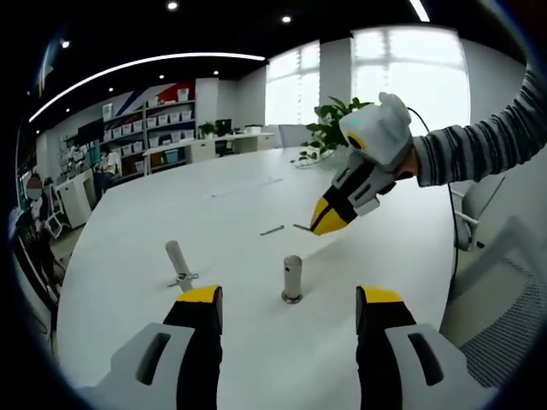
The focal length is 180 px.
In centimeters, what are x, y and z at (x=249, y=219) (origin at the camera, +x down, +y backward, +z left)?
(2.2, -38.9, 7.5)

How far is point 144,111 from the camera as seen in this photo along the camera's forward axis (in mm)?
3173

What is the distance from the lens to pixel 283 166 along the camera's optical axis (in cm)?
82.4

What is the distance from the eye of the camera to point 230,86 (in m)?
4.59

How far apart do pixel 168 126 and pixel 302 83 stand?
359.4 centimetres

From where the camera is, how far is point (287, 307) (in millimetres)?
198

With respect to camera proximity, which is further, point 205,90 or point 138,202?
point 205,90

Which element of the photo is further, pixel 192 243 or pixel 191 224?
pixel 191 224

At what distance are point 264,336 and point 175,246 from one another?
0.15 metres

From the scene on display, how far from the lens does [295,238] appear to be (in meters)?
0.33

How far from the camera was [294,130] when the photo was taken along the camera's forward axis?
4.735 feet

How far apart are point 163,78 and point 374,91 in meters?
5.43

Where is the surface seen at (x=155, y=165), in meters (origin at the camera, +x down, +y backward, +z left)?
(-1.124, -3.682, 3.322)

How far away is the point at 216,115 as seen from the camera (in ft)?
15.26

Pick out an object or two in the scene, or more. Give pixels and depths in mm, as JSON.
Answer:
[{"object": "lone pin", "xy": [292, 279], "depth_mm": 188}]

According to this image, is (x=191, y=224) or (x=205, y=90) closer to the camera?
(x=191, y=224)

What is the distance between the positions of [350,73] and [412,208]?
2731mm

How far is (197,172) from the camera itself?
772mm
